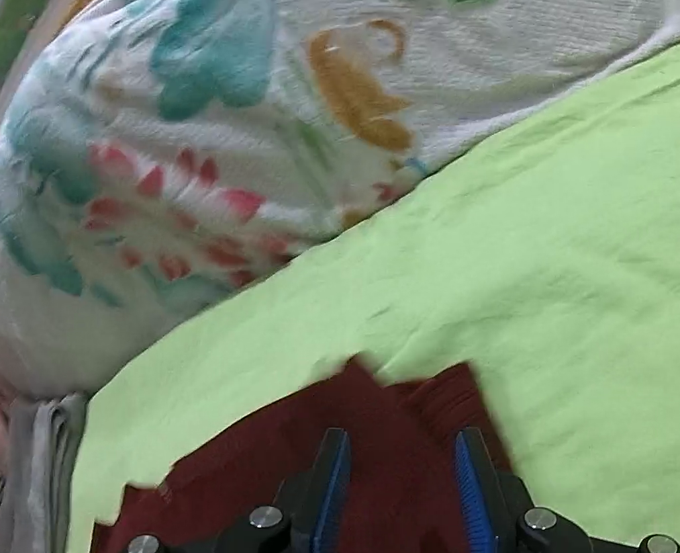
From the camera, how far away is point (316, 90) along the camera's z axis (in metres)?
0.33

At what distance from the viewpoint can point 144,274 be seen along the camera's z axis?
44.1cm

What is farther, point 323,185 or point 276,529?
point 323,185

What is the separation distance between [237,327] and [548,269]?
0.952ft

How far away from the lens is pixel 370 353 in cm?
26.2

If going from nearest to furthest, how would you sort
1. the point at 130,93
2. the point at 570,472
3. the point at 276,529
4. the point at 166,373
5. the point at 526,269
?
the point at 276,529 < the point at 570,472 < the point at 526,269 < the point at 130,93 < the point at 166,373

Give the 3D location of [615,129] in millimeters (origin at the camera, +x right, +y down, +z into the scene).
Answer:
(191, -114, 235)

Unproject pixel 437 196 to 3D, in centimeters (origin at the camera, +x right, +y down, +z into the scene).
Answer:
(7.6, -6.5, 32.0)

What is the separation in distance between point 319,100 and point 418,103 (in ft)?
0.28

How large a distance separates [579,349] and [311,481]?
0.15m

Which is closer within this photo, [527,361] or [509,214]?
[527,361]

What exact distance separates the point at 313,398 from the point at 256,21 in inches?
12.33

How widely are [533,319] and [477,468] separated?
13.3 centimetres

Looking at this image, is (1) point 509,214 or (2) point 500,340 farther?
(1) point 509,214

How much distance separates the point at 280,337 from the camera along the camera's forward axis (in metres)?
0.35

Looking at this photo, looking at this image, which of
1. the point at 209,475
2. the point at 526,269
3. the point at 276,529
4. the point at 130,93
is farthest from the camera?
the point at 130,93

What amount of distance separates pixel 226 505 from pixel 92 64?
1.367 ft

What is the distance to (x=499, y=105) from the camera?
316mm

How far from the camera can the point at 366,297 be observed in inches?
11.80

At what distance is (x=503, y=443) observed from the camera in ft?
0.56

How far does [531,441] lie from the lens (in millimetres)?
164

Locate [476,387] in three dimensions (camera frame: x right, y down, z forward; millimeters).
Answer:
(68, 55, 192)

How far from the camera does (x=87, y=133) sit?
0.34 m
